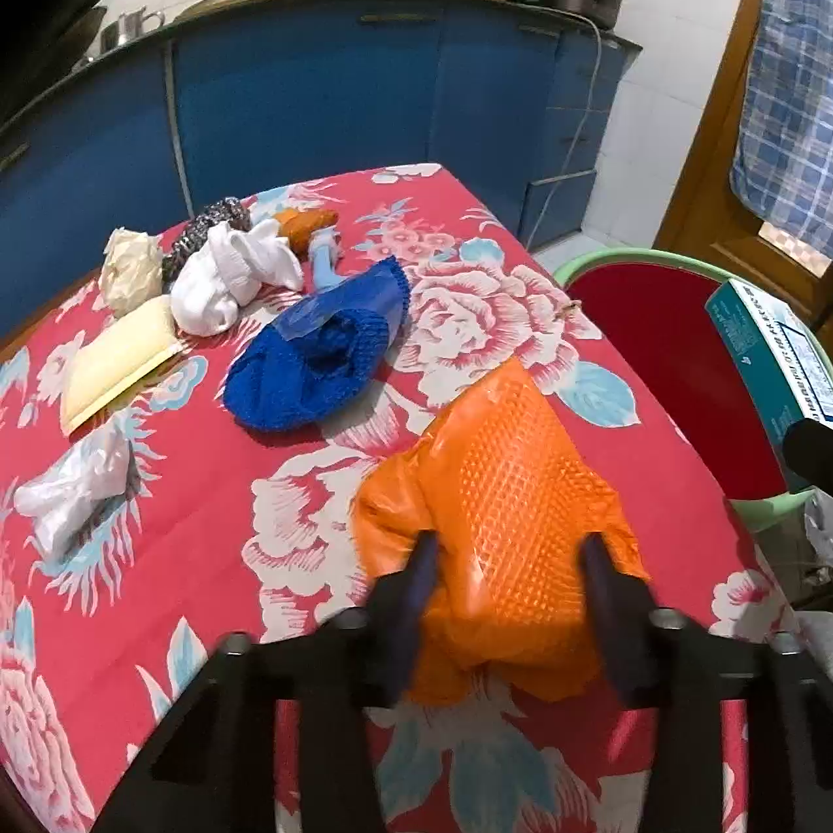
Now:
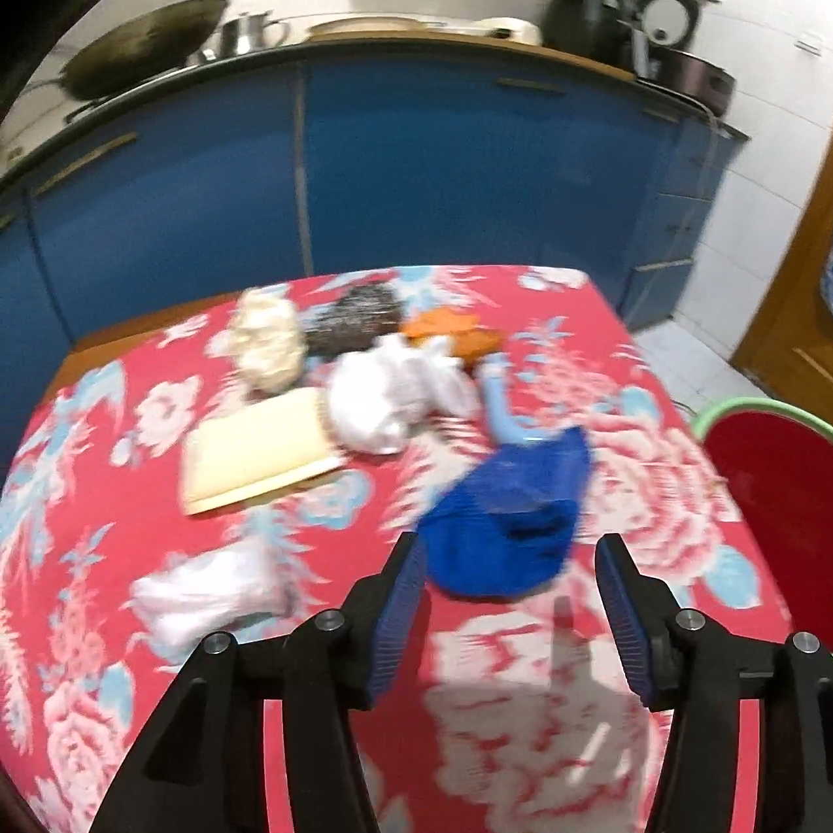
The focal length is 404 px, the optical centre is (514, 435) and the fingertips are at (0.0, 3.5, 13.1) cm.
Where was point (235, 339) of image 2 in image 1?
[105, 280]
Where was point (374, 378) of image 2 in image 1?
[205, 266]
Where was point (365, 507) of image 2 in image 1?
[201, 383]
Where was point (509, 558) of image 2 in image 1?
[307, 380]
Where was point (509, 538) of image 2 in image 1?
[310, 365]
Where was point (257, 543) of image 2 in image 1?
[105, 429]
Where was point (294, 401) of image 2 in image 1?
[144, 309]
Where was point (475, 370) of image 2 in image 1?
[308, 247]
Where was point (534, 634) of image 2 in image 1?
[351, 467]
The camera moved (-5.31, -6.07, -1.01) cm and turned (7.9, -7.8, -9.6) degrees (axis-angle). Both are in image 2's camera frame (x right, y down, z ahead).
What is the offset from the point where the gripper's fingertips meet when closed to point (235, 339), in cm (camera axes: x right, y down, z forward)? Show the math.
Same point in image 1: (105, 280)
Lens distortion: too large to triangulate
Depth ≈ 20.2 cm
Right of the camera ≈ -17.3 cm
Down from the camera ≈ -6.0 cm
Offset = (right, down, depth) - fingertips = (-17.3, -6.0, 20.2) - (0.0, 3.5, 13.1) = (-17.3, -9.5, 7.1) cm
Between the fingers? no
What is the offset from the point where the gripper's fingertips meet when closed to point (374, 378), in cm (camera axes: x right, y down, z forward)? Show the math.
Same point in image 1: (205, 266)
Lens distortion: too large to triangulate
Depth ≈ 18.9 cm
Right of the camera ≈ -6.8 cm
Down from the camera ≈ -2.8 cm
Offset = (right, down, depth) - fingertips = (-6.8, -2.8, 18.9) - (0.0, 3.5, 13.1) = (-6.8, -6.3, 5.8) cm
Between the fingers? no
